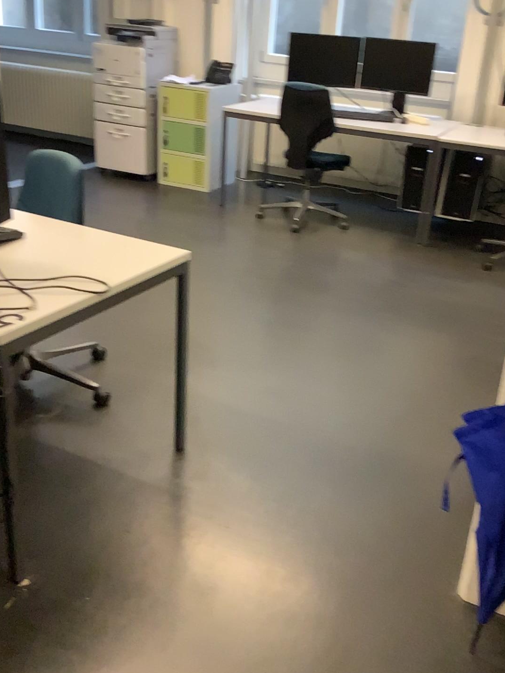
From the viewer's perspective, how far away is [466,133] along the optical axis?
4776 mm

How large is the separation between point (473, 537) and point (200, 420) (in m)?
1.28

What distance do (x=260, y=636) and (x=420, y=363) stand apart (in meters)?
1.75

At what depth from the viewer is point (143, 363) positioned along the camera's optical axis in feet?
10.7

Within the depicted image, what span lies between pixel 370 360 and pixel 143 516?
1.44 meters

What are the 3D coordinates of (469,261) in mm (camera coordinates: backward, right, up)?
(-4787, 1393, 483)

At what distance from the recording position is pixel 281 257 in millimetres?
4680

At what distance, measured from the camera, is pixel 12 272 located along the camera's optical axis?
2.11m

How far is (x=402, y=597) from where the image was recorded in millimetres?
2066

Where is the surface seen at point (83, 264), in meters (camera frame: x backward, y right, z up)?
(-2.21, -0.49, 0.21)

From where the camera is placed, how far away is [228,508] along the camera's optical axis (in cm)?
239

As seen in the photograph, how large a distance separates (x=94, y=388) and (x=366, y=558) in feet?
4.16

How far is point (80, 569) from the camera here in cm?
210

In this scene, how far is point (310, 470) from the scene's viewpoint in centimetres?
260

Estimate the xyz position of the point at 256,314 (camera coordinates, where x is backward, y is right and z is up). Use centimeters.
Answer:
(-383, 2, 11)

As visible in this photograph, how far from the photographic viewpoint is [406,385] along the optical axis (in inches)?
125

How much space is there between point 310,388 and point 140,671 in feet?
5.02
